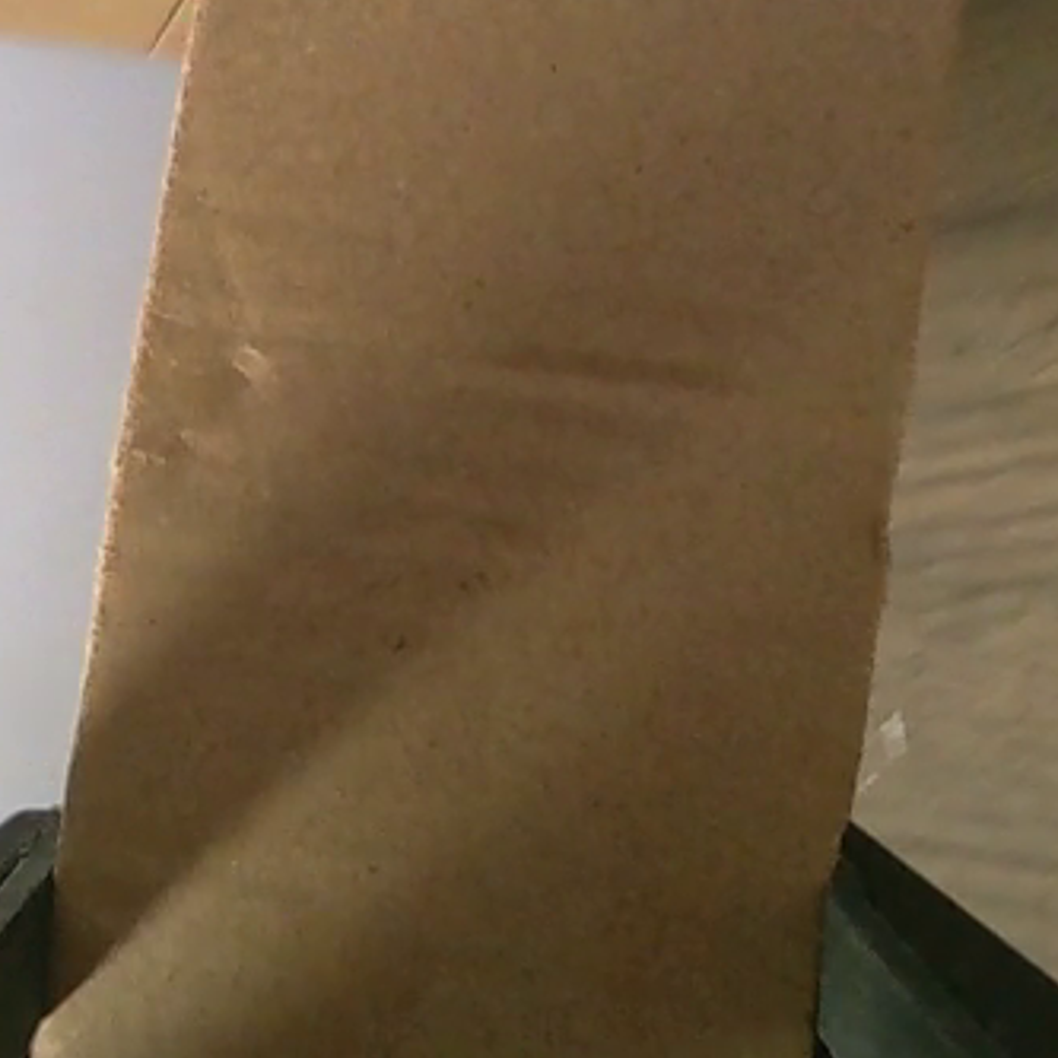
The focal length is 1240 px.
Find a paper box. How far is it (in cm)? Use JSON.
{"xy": [490, 570], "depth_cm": 8.1}
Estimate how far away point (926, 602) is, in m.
0.340
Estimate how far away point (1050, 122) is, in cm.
30.9
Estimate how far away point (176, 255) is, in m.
0.083
